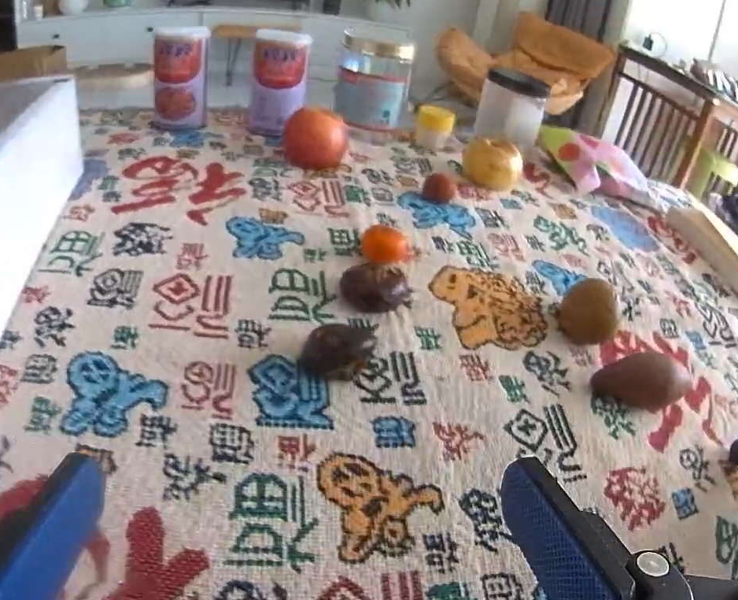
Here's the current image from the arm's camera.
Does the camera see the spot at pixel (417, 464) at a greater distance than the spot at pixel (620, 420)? no
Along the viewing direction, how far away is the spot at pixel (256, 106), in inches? 19.8
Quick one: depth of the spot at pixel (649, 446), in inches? 10.7
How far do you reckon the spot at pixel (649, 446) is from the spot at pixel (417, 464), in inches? 6.6
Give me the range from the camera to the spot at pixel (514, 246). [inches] 16.8
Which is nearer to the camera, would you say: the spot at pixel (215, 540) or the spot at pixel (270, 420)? spot at pixel (215, 540)
